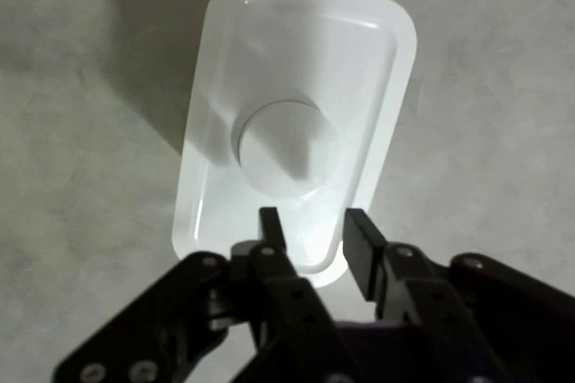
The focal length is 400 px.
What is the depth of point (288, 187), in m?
0.210
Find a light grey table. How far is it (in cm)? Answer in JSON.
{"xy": [30, 182], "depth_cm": 37.3}
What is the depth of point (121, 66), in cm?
34.4
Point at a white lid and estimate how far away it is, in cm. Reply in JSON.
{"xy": [232, 214], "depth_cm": 21.8}
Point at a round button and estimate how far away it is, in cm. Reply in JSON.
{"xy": [288, 154], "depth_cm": 20.5}
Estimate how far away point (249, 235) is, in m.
0.222
